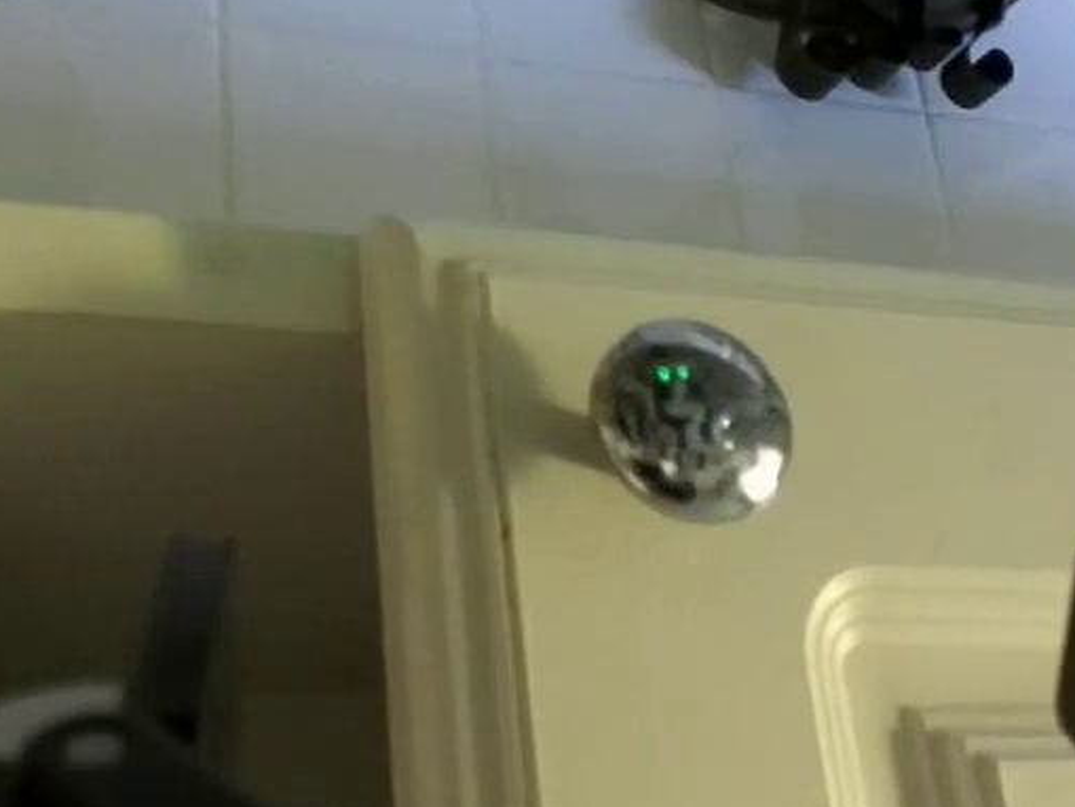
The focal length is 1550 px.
### depth of the round knob
Give it in centimeters. Digits only.
21.7

### Planning a pinch grasp: is the round knob narrower than the 1 cm finger gap?
No

### distance camera the closed door
Give it in centimeters. Digits only.
21.0

### How far is the closed door at (674, 793) to the round knob at (691, 421) in centimeters? Digits only.
5.1

